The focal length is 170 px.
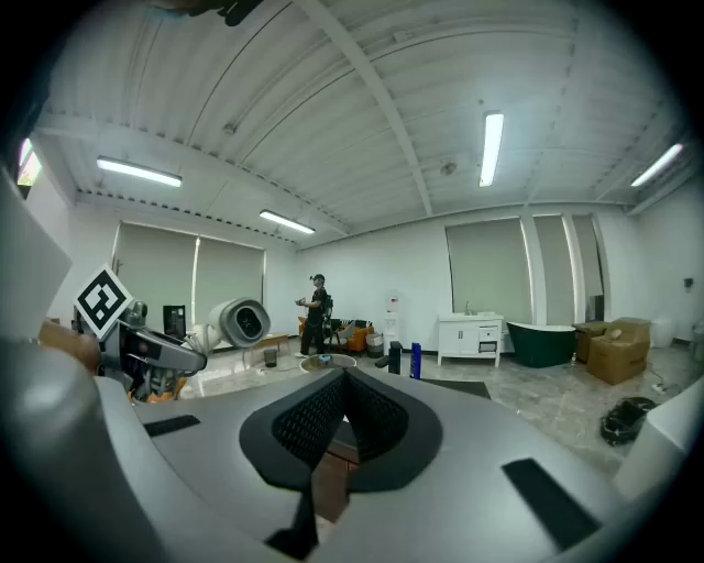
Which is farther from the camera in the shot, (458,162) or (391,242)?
(391,242)

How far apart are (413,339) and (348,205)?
8.556 feet

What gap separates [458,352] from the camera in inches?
81.80

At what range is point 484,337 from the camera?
1.91 meters

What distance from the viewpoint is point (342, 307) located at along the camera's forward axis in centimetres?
358.4

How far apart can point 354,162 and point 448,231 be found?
6.717 feet

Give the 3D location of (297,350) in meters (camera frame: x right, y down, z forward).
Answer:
(-1.071, 1.293, 3.080)

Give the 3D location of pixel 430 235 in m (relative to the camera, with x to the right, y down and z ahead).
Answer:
(1.444, -0.901, 2.796)

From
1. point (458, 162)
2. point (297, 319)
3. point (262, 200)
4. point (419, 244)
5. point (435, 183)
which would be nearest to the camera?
point (458, 162)

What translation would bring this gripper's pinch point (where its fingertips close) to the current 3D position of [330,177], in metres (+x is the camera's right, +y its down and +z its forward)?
(-0.267, -1.455, 1.823)

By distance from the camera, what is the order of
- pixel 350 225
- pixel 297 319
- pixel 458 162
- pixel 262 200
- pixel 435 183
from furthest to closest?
pixel 297 319 > pixel 350 225 > pixel 262 200 > pixel 435 183 > pixel 458 162

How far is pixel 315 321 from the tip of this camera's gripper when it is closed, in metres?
2.65

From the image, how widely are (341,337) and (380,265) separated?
1621 millimetres

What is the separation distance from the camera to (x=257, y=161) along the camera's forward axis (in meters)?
1.48

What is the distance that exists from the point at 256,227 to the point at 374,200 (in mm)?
2486

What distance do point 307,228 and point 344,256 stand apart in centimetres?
115.3

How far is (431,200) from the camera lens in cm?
244.2

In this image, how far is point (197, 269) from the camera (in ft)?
8.15

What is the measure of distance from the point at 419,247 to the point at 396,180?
1.32 meters

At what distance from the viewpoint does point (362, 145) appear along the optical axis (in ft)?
4.67

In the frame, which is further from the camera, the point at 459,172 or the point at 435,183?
the point at 435,183

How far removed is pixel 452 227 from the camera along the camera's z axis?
8.690 feet

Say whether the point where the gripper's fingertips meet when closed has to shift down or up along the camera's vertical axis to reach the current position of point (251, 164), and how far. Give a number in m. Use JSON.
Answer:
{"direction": "up", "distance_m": 1.463}

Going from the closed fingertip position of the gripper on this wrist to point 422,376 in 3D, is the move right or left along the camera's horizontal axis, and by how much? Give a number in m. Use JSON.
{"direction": "right", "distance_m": 0.941}

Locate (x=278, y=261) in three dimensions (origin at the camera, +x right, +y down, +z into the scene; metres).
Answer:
(-1.808, -0.596, 3.904)

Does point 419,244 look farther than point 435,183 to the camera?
Yes

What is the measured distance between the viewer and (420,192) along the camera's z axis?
208.4 centimetres
